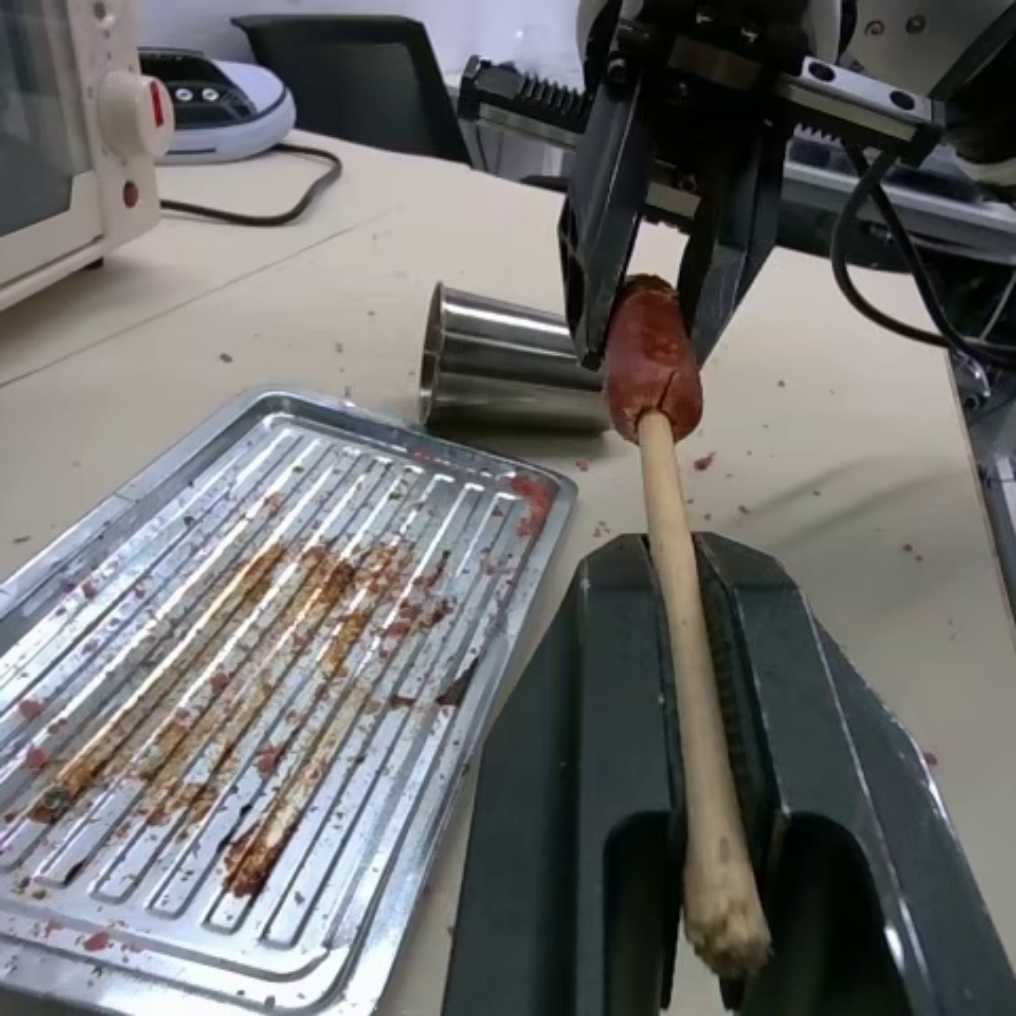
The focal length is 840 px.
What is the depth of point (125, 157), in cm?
41.0
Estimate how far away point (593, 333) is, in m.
0.164
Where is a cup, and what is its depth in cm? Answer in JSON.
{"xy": [506, 365], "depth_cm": 34.2}
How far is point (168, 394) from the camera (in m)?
0.340
